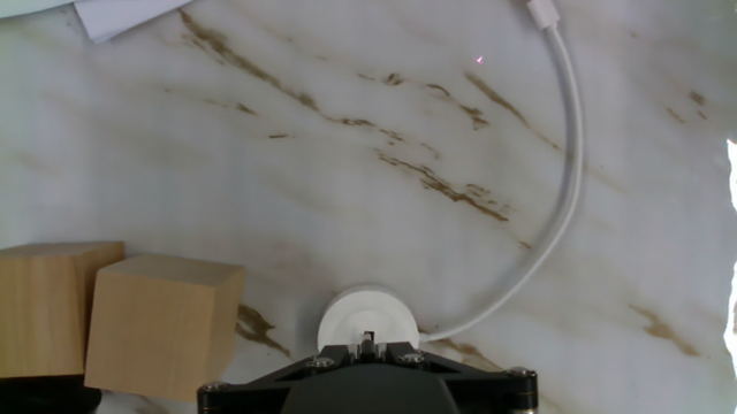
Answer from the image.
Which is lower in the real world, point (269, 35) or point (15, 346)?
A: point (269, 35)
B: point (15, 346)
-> A
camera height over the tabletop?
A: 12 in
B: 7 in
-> A
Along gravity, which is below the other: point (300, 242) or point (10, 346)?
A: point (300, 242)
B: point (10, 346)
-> A
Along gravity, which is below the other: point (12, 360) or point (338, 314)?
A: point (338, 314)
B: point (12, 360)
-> A
